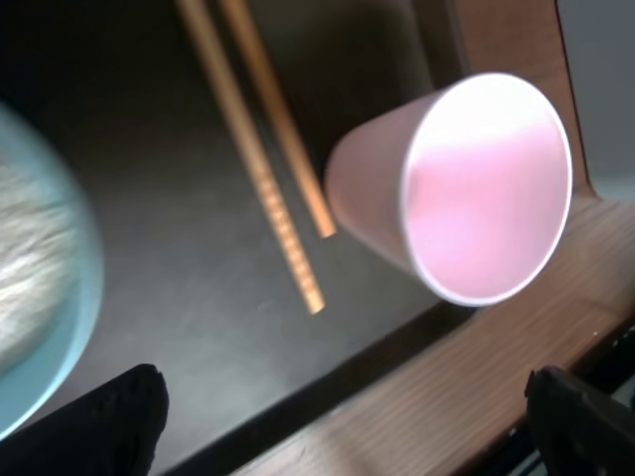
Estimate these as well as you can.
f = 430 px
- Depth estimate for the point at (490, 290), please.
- around 14.7 centimeters
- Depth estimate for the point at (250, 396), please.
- around 20.9 centimeters
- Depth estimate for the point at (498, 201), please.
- around 16.9 centimeters
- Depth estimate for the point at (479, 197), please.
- around 17.7 centimeters
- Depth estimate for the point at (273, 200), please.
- around 19.7 centimeters
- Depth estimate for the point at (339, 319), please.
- around 22.1 centimeters
